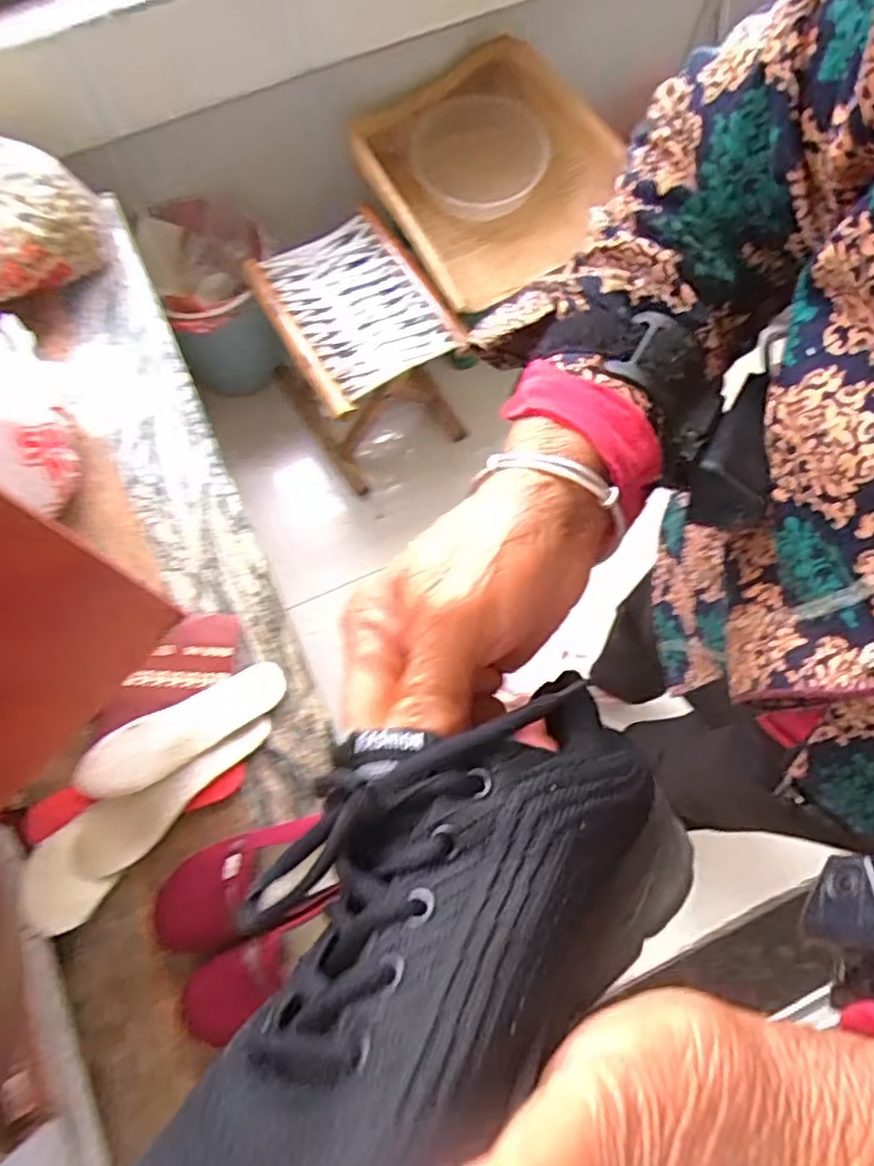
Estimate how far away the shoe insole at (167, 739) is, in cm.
72.3
